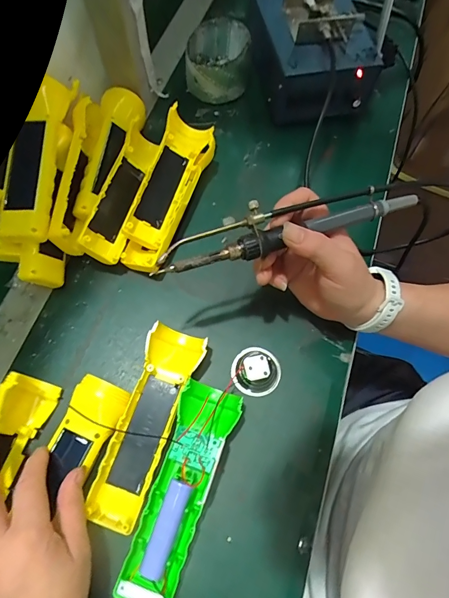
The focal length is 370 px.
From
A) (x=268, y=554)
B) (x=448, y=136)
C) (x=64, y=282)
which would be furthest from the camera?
(x=448, y=136)

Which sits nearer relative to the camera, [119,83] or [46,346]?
[46,346]

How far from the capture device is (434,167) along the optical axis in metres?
0.641

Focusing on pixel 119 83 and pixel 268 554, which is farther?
pixel 119 83

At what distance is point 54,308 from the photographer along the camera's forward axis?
0.367 metres

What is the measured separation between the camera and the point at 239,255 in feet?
0.925

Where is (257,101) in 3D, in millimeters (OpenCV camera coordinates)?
(41, -244, 463)

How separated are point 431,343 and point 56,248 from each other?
367 mm

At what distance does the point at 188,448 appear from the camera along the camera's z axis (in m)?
0.298

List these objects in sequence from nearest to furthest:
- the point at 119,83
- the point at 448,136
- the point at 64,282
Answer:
the point at 64,282, the point at 119,83, the point at 448,136

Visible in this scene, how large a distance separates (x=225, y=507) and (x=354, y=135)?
43.1 cm

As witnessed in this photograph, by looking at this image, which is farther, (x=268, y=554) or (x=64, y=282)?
(x=64, y=282)

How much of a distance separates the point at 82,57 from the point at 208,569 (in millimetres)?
506

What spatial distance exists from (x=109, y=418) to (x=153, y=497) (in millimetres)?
72

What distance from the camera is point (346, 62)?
0.399 metres

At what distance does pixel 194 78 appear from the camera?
17.61 inches

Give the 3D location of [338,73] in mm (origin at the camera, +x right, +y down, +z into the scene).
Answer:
(123, -244, 404)

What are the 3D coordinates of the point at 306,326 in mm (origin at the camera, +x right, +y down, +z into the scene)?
(80, 27, 365)

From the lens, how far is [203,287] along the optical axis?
0.373 meters

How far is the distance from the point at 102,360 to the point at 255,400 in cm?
14.7

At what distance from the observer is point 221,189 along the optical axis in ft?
1.393

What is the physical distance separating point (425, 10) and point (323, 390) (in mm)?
554

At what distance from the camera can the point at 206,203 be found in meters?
0.417
